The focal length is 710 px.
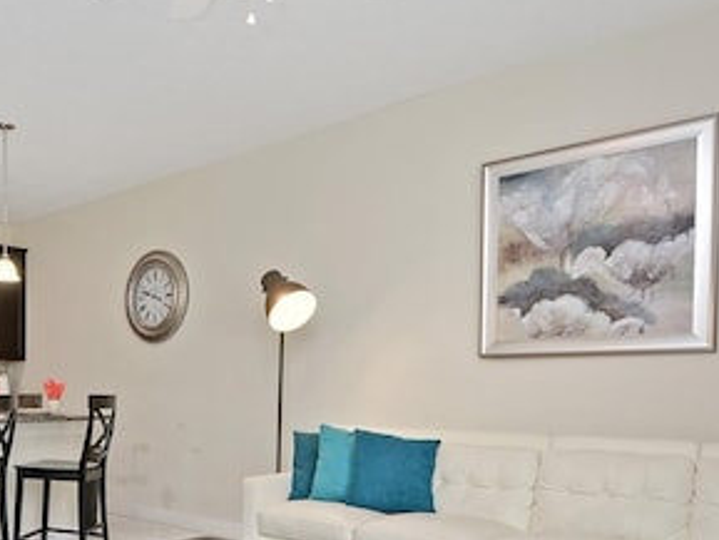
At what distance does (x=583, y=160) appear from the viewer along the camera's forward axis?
3750 mm

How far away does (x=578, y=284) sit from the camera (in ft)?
12.1

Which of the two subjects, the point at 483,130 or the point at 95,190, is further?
the point at 95,190

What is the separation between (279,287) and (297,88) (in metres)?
1.11

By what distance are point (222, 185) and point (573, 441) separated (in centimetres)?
299

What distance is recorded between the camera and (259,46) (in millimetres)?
3543

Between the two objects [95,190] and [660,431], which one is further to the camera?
[95,190]

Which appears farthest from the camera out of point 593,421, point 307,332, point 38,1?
point 307,332

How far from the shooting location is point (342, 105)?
4373mm

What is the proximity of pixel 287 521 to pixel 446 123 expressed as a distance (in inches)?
92.1

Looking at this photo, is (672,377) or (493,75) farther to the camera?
(493,75)

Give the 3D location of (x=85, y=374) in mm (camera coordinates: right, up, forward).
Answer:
(-2452, -927, 5959)

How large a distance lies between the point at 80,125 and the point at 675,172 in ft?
10.8

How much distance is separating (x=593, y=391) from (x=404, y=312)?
1.09m

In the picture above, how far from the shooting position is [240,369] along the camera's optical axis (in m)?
4.87

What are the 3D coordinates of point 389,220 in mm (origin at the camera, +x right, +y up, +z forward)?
(145, 276, 4336)

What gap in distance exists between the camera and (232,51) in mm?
3575

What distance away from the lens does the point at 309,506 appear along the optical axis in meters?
3.50

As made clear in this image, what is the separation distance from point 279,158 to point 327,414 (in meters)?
1.76

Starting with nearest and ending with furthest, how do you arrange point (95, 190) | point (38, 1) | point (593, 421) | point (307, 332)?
point (38, 1) → point (593, 421) → point (307, 332) → point (95, 190)

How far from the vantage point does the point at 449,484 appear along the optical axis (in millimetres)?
3552

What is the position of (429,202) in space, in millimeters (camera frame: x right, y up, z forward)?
(358, 360, 4205)

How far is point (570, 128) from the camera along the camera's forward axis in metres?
3.82
